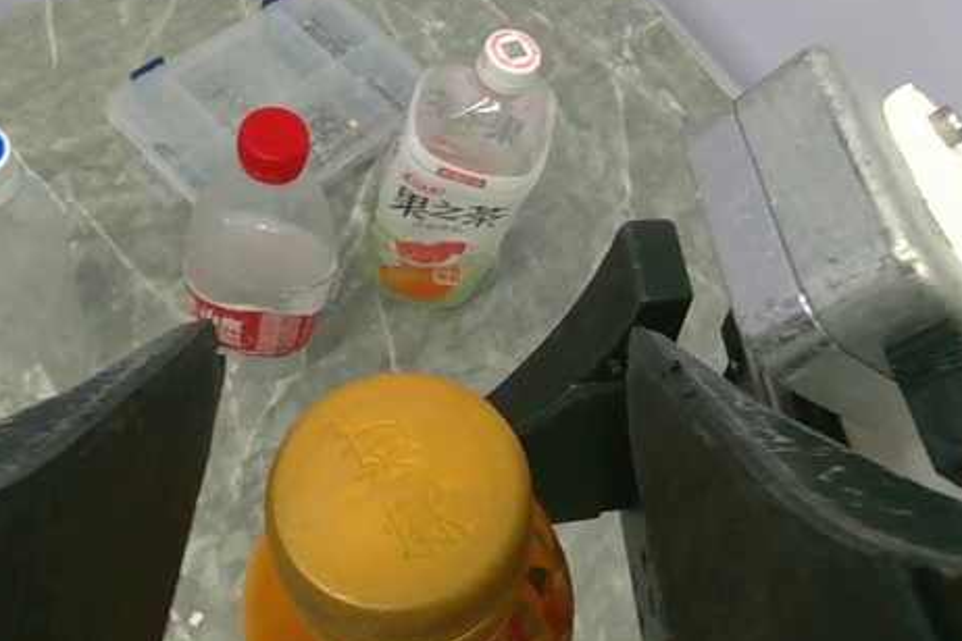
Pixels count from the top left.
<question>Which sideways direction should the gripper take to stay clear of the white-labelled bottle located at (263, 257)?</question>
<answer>Right</answer>
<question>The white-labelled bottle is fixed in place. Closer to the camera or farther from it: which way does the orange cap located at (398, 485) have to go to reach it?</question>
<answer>Farther</answer>
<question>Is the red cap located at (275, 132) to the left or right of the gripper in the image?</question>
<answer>Left</answer>
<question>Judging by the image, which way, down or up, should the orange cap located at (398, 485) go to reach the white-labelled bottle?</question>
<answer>Up</answer>
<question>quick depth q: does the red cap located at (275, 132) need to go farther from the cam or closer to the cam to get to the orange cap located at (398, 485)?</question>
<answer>Closer</answer>
